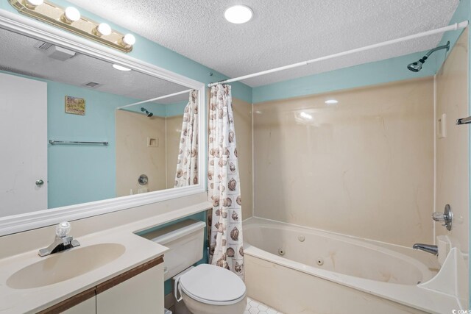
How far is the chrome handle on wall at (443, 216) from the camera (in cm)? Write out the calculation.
Opposite edges: (447, 203), (447, 230)
Physical span ≈ 18.4 cm
Span in the image = 230 - 203 = 27 px
Focal length ≈ 200 px
Distance from the camera = focal length × physical span / span in the image = 200 × 18.4 / 27 = 136.3 cm
